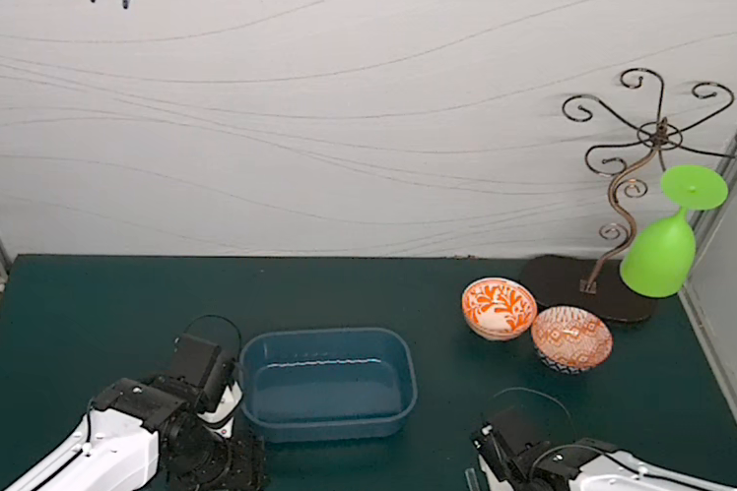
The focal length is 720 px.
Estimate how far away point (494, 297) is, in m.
1.15
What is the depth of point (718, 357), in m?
1.17
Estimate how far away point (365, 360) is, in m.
1.10
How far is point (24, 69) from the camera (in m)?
0.99
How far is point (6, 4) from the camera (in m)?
0.91
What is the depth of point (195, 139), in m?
1.07
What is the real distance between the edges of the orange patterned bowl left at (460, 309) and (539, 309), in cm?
12.0
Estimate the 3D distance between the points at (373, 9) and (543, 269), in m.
0.51
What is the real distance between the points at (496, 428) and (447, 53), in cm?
53.0
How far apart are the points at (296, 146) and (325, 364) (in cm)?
33.8
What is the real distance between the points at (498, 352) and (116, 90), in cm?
68.8
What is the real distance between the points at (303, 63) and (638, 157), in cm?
47.3
